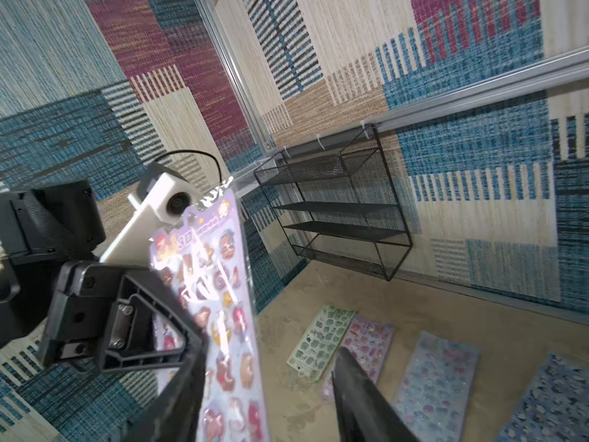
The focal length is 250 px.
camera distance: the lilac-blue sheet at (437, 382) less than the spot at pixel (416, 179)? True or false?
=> True.
